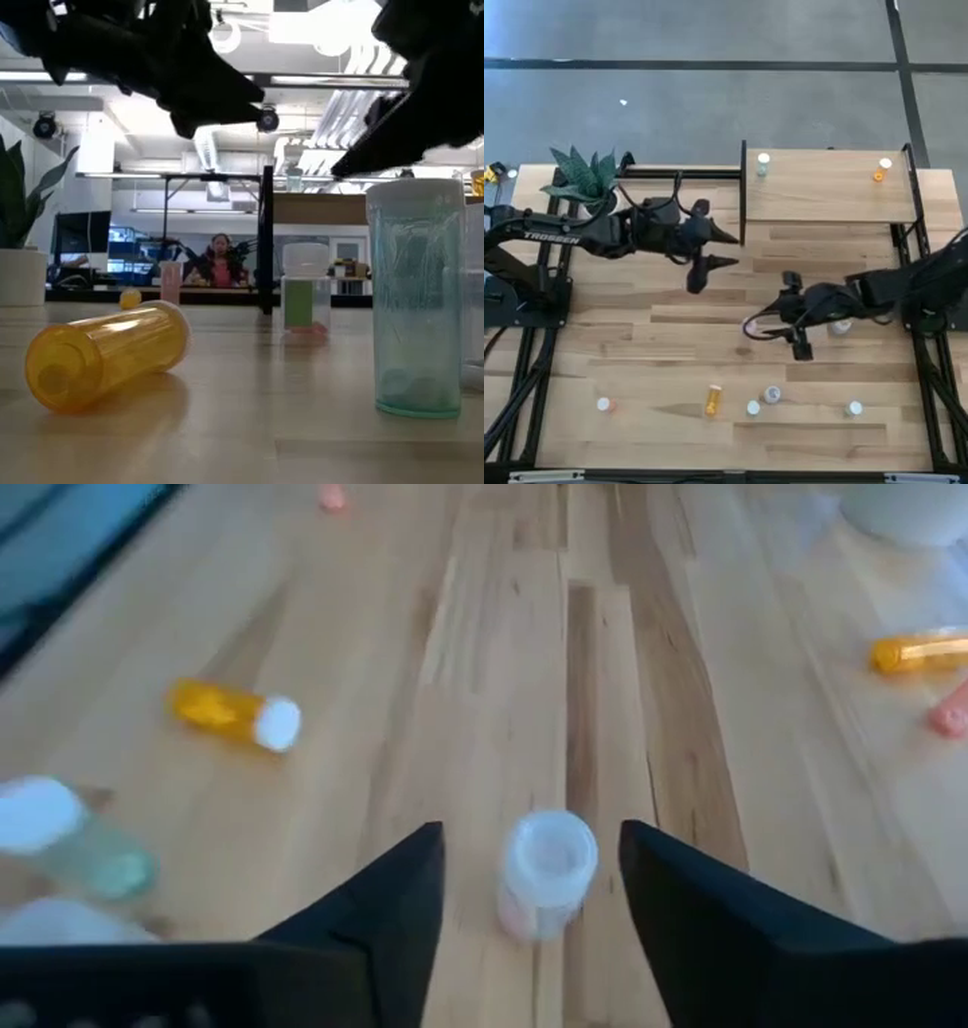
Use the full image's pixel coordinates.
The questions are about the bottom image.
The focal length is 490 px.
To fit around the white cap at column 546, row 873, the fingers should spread thirty millimetres.
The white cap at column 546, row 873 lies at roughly one hundred sixty-two millimetres from the camera.
